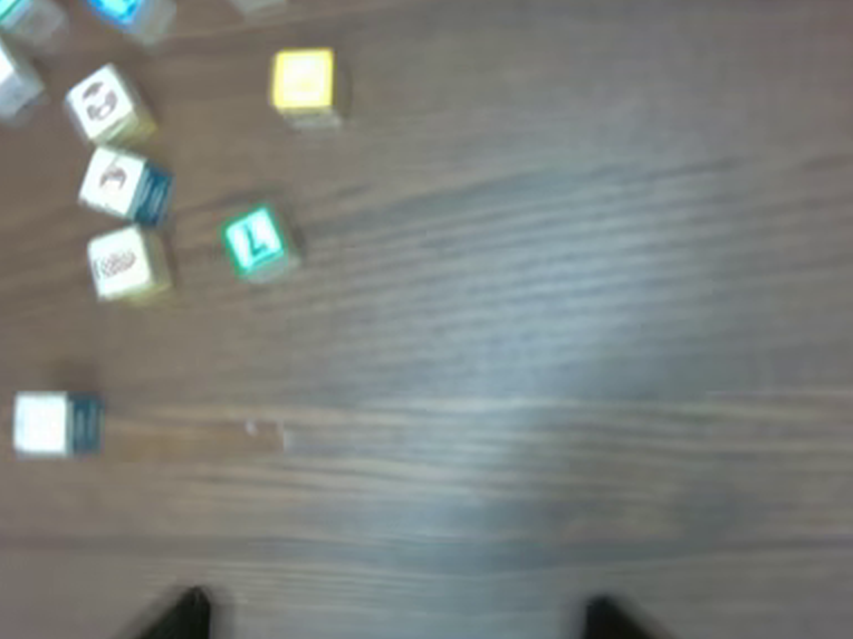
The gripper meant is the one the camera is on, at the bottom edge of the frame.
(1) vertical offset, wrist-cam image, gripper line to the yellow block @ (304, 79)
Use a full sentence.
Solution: To bring the jaws onto the yellow block @ (304, 79) vertically in the wrist view, the gripper should travel 49 millimetres up.
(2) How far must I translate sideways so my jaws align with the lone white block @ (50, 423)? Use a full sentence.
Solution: The left/right displacement of the lone white block @ (50, 423) relative to the tool tip is 203 millimetres to the left.
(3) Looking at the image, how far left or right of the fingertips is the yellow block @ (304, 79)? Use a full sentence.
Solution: Taken left-right from the claw, the yellow block @ (304, 79) is located 62 millimetres to the left.
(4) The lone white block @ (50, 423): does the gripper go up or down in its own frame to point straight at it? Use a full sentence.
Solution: To aim directly at the lone white block @ (50, 423), the end effector must shift, in its own frame, down.
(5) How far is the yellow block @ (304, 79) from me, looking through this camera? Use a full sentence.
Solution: The yellow block @ (304, 79) lies at roughly 375 millimetres from the camera.
